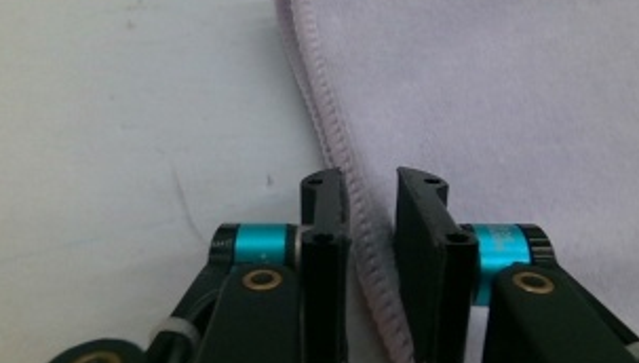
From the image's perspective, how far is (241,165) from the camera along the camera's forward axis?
4.82 inches

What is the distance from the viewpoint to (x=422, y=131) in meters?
0.123

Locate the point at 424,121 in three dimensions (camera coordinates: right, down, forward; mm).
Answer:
(29, -16, 126)

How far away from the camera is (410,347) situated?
0.284 feet

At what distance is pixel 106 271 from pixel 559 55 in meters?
0.153

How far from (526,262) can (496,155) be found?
0.172 ft

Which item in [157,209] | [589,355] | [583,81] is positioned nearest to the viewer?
[589,355]

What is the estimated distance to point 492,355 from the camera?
2.76 inches

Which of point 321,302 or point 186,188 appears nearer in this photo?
point 321,302

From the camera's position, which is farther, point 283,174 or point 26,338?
point 283,174

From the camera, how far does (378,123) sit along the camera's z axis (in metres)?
0.121

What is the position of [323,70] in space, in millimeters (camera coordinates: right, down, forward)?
(1, -30, 124)

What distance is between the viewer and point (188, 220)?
4.43 inches

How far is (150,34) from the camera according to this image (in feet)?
0.473

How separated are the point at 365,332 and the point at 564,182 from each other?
0.226 feet

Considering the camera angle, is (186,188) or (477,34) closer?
(186,188)

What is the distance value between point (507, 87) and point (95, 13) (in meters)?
0.131

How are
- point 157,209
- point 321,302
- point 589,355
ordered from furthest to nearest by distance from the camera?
point 157,209
point 321,302
point 589,355

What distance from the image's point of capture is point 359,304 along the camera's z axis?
91 millimetres

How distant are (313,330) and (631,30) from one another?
0.547 feet

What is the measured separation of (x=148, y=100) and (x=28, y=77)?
0.113 feet

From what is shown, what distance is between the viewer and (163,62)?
13.9cm

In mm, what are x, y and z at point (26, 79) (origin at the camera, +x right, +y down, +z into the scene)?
(-83, -29, 130)
